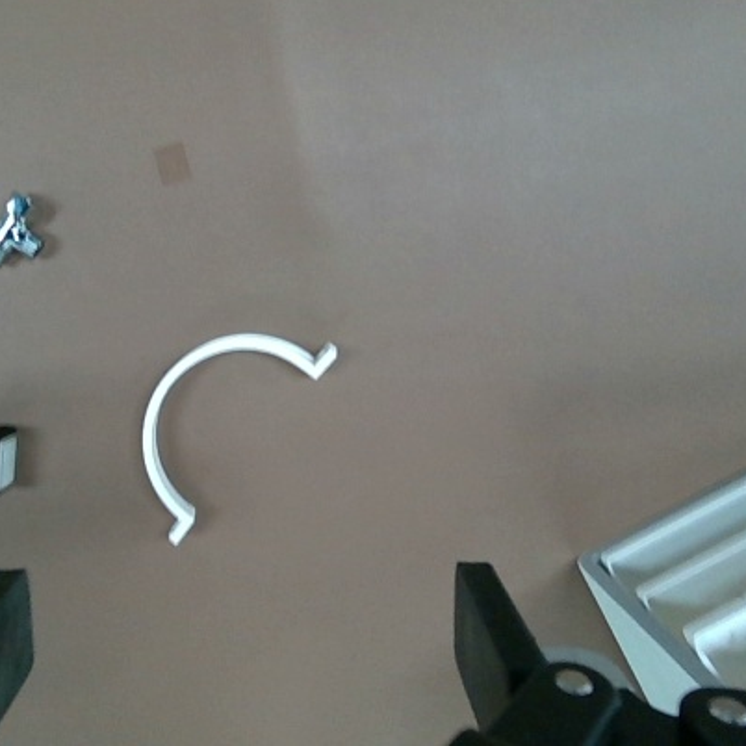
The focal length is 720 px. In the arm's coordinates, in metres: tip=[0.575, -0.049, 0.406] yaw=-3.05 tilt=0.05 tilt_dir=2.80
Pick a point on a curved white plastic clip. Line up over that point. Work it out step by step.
Curved white plastic clip: at (268, 346)
Spot straight below the gripper: (257, 333)
Gap right in the image ≈ 0.008 m
Gap up in the image ≈ -0.009 m
Image right, in the arm's axes = (cos(yaw), sin(yaw)) = (cos(-3.05), sin(-3.05)) = (-0.996, -0.091)
Image up, in the arm's axes = (-sin(yaw), cos(yaw)) = (0.091, -0.996)
Move = gap right * image right + gap up * image up = 0.008 * (-0.996, -0.091) + (-0.009) * (0.091, -0.996) = (-0.009, 0.008) m
New position = tip + move = (0.575, -0.049) + (-0.009, 0.008) = (0.566, -0.041) m
Distance to move = sqrt((-0.009)^2 + 0.008^2) = 0.012 m
Lined up to begin with (within 0.02 m)? 0.012 < 0.02, so yes
